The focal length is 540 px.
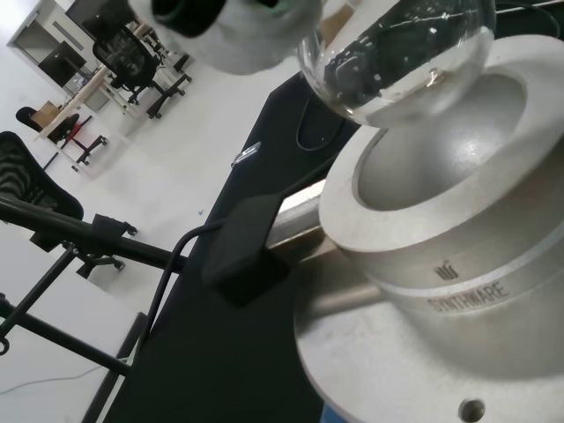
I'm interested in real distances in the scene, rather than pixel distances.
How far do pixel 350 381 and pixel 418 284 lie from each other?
3.4 centimetres

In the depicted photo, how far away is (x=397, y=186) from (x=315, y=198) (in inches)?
1.20

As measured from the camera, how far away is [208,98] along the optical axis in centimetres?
413.3

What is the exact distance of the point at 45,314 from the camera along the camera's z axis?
1872 millimetres

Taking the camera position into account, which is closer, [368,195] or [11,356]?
[368,195]

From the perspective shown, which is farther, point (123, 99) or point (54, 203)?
point (123, 99)

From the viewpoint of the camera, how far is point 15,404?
5.690ft

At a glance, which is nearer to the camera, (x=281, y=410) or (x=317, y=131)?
(x=281, y=410)

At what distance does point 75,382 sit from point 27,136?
4.257 metres

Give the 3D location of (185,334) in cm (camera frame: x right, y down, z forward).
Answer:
(-8.0, 9.9, 43.7)

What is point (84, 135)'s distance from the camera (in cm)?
587.1

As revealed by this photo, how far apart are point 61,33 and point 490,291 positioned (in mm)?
6184

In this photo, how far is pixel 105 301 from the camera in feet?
6.982

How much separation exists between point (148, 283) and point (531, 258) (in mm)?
2500

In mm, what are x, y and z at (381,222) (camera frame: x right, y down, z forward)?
(24, 3, 136)

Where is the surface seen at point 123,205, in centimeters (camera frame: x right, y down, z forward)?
(-110.0, -4.6, 369.9)

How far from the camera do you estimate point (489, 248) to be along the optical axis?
0.120 m

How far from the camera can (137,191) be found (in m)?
3.717

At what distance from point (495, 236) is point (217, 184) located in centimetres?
263.8

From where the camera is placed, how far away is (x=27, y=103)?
219.80 inches

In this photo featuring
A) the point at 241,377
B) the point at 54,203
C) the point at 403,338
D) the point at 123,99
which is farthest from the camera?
the point at 123,99

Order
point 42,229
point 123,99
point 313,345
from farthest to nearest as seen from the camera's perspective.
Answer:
point 123,99 → point 42,229 → point 313,345

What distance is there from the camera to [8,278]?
72.31 inches
